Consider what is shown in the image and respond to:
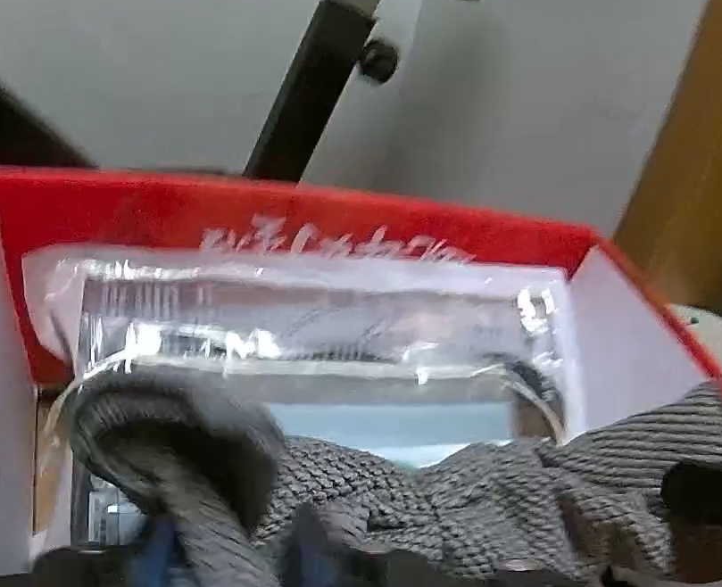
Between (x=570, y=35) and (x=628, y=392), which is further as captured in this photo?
(x=570, y=35)

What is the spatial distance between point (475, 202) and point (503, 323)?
2.127 feet

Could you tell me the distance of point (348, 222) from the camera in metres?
0.295

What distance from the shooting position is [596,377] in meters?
0.327

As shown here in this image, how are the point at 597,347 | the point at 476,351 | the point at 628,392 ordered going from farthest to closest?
the point at 597,347 > the point at 628,392 > the point at 476,351

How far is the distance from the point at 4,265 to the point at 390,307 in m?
0.163

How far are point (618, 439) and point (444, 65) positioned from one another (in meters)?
0.865

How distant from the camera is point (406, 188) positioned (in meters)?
1.089

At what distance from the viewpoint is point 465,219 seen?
0.312 meters

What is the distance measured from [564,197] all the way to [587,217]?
0.150ft

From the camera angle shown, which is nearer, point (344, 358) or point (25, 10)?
point (344, 358)

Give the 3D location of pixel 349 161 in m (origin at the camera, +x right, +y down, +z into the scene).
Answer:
(-0.016, -0.230, 1.148)

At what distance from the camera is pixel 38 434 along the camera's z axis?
26.5 cm

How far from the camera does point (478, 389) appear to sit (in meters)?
0.276

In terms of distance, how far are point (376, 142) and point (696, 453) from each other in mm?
997

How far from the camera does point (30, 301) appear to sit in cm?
24.1

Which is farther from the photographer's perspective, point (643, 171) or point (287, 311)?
point (643, 171)

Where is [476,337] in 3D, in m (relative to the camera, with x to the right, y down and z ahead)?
(0.051, 0.019, 0.290)

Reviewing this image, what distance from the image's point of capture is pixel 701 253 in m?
0.641

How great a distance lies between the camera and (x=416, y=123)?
3.477ft

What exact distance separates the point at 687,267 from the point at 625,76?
20.9cm

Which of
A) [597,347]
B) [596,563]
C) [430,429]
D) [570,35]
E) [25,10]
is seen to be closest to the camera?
[596,563]

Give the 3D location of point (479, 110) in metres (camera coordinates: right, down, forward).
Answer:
(0.172, -0.256, 0.907)
